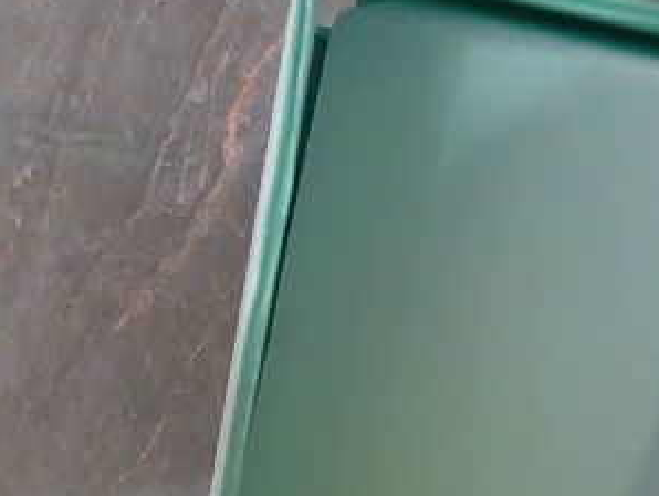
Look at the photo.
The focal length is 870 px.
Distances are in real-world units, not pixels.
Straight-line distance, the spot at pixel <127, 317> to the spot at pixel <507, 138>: 268 mm.
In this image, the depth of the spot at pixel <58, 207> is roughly 389 mm.
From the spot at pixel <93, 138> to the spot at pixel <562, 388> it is 304 mm.
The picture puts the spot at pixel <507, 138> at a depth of 92 mm.
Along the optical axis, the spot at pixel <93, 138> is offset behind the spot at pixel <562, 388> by 270 mm.
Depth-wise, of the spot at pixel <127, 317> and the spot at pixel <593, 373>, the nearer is the spot at pixel <593, 373>.
